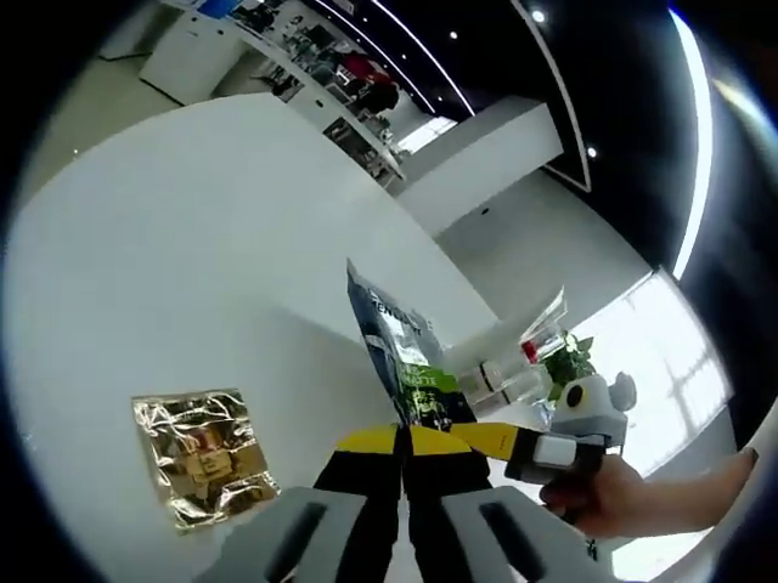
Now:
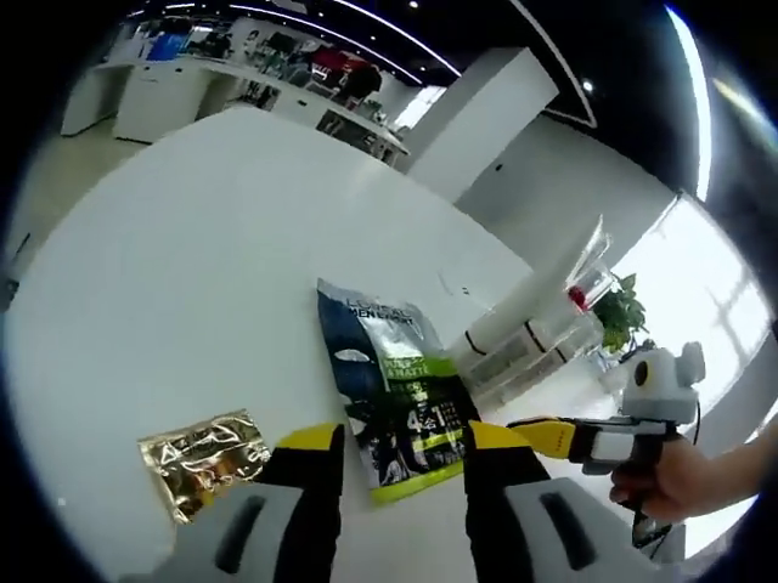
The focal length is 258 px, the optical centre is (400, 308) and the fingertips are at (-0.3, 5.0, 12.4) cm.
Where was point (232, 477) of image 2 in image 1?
[217, 448]
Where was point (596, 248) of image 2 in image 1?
[554, 312]
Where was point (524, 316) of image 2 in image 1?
[480, 357]
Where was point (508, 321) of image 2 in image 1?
[465, 359]
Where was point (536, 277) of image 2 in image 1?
[499, 325]
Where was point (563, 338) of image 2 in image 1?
[510, 382]
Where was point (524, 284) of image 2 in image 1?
[486, 329]
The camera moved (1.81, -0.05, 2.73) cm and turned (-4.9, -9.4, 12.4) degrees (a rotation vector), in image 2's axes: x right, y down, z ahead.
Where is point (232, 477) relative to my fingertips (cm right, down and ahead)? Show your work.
Same point in image 1: (217, 448)
Lens distortion: too large to triangulate
Estimated depth ≈ 7.7 cm
Right of the camera ≈ -7.5 cm
Down from the camera ≈ 7.5 cm
Offset = (right, down, depth) - fingertips = (-7.5, 7.5, 7.7) - (-0.3, 5.0, 12.4) = (-7.2, 2.5, -4.7) cm
Would the fingertips close on that exact spot? no
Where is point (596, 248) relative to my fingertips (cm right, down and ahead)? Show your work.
Same point in image 1: (554, 312)
Lens distortion: too large to triangulate
Estimated depth ≈ 15.4 cm
Right of the camera ≈ 15.2 cm
Down from the camera ≈ -4.7 cm
Offset = (right, down, depth) - fingertips = (15.2, -4.7, 15.4) - (-0.3, 5.0, 12.4) = (15.5, -9.7, 3.0) cm
Would the fingertips close on that exact spot? no
